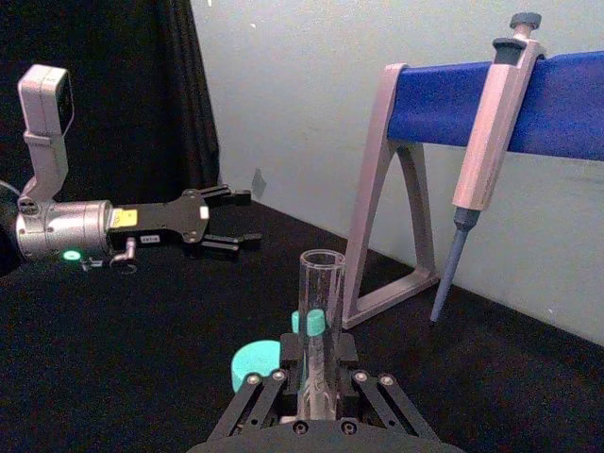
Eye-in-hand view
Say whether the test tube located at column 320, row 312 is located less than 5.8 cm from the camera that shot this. nope
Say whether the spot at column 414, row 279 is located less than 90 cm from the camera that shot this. yep
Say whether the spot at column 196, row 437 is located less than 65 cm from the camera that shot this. yep
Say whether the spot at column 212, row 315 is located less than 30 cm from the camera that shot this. nope
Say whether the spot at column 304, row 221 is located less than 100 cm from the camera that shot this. yep
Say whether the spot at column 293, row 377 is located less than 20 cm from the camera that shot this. yep
